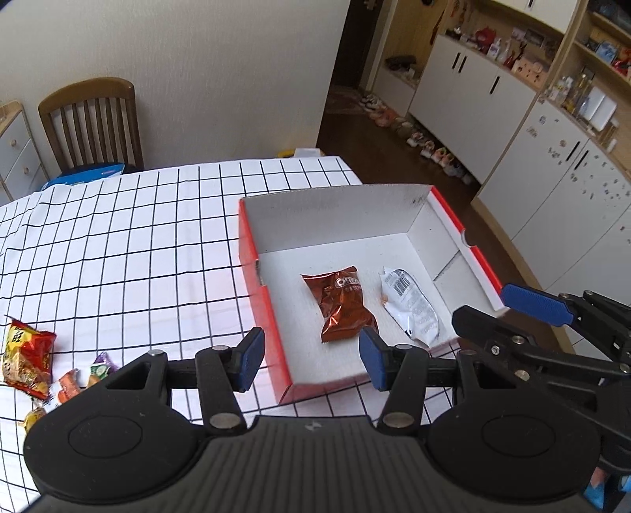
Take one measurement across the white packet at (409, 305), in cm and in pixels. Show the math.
True span: about 5.0 cm
Opposite edges: (392, 317), (424, 296)
Apparent span = sqrt((424 - 392)^2 + (317 - 296)^2) = 38 px
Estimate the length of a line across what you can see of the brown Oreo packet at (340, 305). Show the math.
True span: about 7.9 cm
Opposite edges: (331, 273), (350, 338)
Apparent span = sqrt((350 - 331)^2 + (338 - 273)^2) = 68 px
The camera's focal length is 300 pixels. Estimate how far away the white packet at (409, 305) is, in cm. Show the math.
Distance from the camera = focal length * true span / apparent span = 300 * 5.0 / 38 = 39.5 cm
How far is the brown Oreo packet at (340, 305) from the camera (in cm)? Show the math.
Distance from the camera = focal length * true span / apparent span = 300 * 7.9 / 68 = 34.9 cm
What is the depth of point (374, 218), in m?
0.42
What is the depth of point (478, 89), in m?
1.51
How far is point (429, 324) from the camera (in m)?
0.35
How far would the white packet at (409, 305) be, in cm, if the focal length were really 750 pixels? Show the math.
Distance from the camera = focal length * true span / apparent span = 750 * 5.0 / 38 = 98.7 cm
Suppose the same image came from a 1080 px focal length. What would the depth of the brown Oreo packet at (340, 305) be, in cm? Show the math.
Distance from the camera = focal length * true span / apparent span = 1080 * 7.9 / 68 = 125.5 cm
